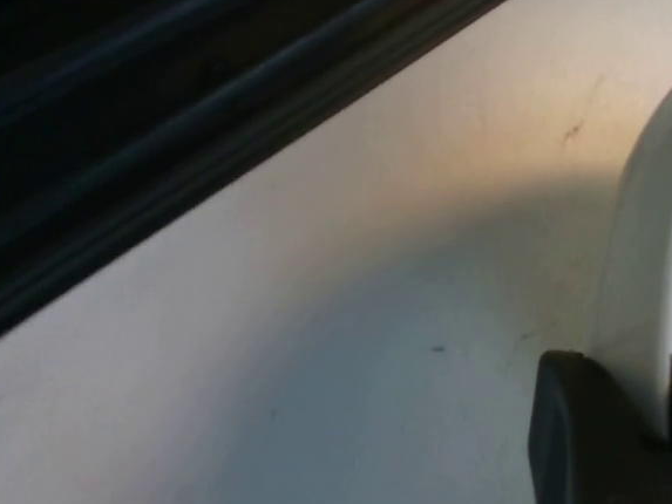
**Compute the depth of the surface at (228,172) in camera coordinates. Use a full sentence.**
The distance from the camera to the surface at (228,172) is 160 mm.

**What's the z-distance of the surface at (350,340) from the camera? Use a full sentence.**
The distance between the lens and the surface at (350,340) is 159 mm.

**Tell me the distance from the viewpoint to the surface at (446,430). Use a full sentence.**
In camera coordinates, the surface at (446,430) has a depth of 160 mm.

